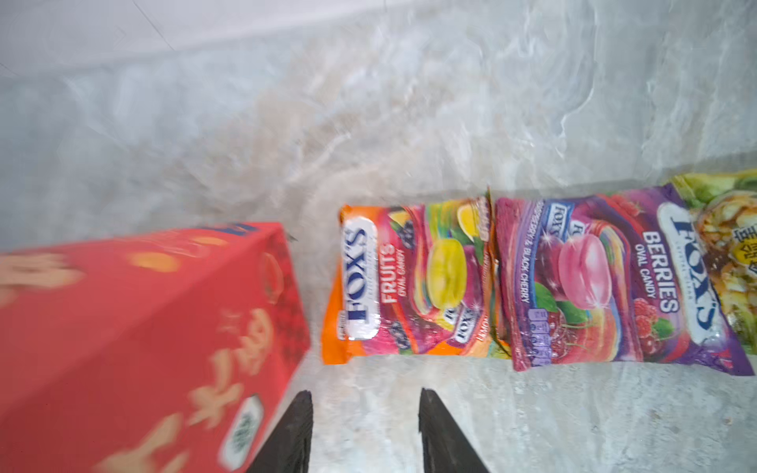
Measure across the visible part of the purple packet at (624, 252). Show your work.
True size ≈ 11.7 cm
Edges: (623, 191), (626, 360)
Size in the image = √((626 − 623)² + (360 − 191)²) = 169 px
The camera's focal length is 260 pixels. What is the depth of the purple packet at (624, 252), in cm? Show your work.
Distance from the camera = focal length × true size / size in the image = 260 × 11.7 / 169 = 18.0 cm
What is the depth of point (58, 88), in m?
0.425
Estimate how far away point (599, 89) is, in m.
0.259
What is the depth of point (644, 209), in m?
0.196
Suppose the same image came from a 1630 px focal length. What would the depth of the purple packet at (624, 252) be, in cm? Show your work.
Distance from the camera = focal length × true size / size in the image = 1630 × 11.7 / 169 = 112.8 cm
